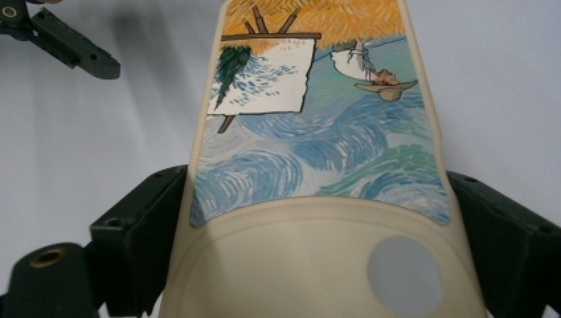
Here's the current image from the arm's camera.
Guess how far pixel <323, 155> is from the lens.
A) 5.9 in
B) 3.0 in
B) 3.0 in

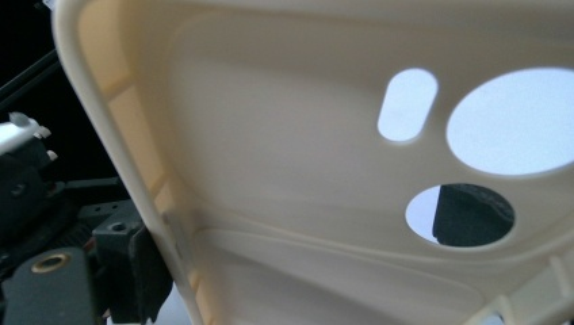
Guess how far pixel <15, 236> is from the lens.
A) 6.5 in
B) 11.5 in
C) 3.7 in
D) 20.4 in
A) 6.5 in

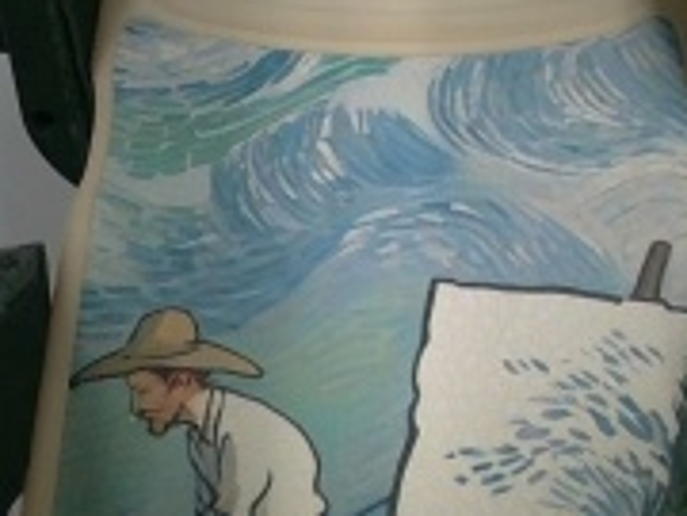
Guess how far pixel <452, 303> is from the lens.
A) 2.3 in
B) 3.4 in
B) 3.4 in

